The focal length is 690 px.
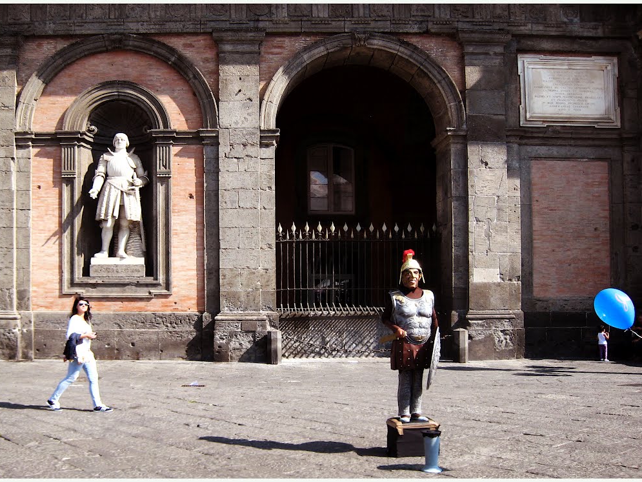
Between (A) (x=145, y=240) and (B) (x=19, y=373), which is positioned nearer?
(B) (x=19, y=373)

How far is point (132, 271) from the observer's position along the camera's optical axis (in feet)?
39.7

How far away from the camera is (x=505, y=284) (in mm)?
12214

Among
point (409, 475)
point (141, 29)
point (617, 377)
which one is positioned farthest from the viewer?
point (141, 29)

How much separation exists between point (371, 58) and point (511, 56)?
254 cm

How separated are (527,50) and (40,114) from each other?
28.9ft

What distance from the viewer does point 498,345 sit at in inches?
477

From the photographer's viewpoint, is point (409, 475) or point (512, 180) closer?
point (409, 475)

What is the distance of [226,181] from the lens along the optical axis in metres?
11.9

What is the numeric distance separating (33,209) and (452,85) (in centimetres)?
776

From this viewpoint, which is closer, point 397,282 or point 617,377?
point 617,377

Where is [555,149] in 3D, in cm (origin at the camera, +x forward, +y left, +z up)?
(1258, -431, 167)

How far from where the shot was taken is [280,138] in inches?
667

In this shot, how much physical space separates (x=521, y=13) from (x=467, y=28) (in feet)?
3.52

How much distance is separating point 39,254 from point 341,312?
5443 millimetres

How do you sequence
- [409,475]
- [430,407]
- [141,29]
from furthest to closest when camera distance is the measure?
[141,29] > [430,407] > [409,475]

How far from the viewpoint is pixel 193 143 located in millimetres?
12120

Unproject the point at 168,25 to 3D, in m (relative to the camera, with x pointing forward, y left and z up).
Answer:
(12.08, 2.68, 3.79)

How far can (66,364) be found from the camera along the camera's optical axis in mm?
11662

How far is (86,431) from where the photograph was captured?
650 cm

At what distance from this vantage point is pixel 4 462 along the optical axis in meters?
5.36

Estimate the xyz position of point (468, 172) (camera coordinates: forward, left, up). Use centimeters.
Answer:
(1224, -262, 121)

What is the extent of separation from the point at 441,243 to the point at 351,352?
2640mm
